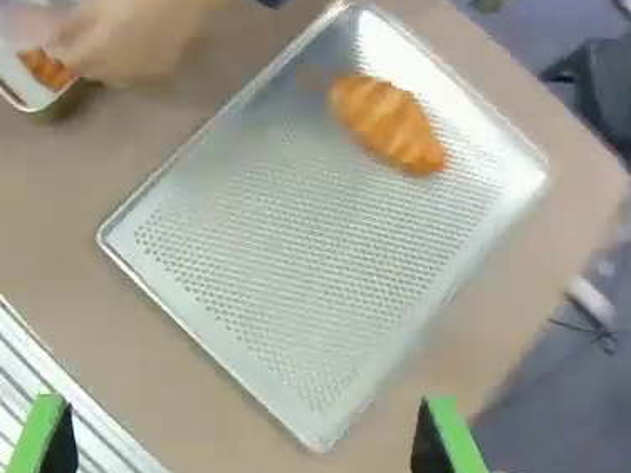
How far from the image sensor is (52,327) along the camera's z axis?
1.843 feet

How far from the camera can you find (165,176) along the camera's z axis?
0.60 m

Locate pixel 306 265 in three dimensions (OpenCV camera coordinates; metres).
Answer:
(-0.009, 0.029, 0.605)

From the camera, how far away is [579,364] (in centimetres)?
153.1

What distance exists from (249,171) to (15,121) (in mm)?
263

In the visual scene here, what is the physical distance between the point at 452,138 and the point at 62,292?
0.44 m

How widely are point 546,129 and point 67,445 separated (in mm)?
664

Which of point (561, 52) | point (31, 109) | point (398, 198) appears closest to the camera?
point (31, 109)

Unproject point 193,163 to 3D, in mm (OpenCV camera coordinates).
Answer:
(-124, -75, 611)

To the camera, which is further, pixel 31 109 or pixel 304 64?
pixel 304 64

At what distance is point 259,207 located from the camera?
2.006 feet

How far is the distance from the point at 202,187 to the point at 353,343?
218 mm

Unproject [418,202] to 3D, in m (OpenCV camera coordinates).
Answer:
(0.109, -0.036, 0.634)

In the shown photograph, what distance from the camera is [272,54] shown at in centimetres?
64.9

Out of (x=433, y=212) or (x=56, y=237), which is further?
(x=433, y=212)

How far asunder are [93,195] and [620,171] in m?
0.61

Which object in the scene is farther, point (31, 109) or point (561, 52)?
point (561, 52)

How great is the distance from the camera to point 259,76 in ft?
2.08

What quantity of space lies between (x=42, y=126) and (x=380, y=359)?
429 millimetres

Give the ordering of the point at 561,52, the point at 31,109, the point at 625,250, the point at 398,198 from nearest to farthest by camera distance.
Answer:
the point at 31,109 → the point at 398,198 → the point at 625,250 → the point at 561,52

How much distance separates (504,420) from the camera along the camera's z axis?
1483mm

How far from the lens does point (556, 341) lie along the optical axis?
153.5 cm

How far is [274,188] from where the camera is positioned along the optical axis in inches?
24.30
